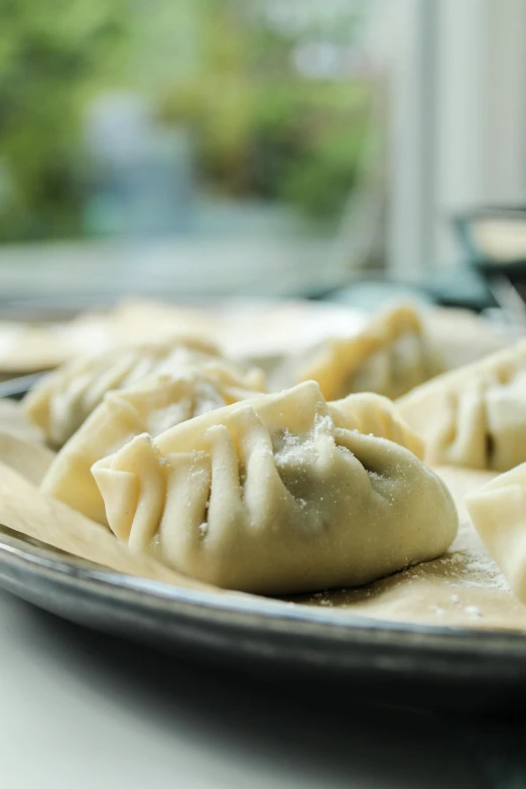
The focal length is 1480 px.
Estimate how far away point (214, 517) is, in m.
0.30
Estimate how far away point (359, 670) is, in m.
0.24
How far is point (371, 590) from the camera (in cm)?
29.5
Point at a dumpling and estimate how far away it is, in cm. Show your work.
Position in the image: (279, 493)
Edges: (101, 490), (448, 496)
Size in pixels = √((448 − 101)² + (496 − 490)²) = 347 px
Real size ≈ 7.2 cm
Distance = focal length × real size / size in pixels = 1480 × 7.2 / 347 = 30.7 cm
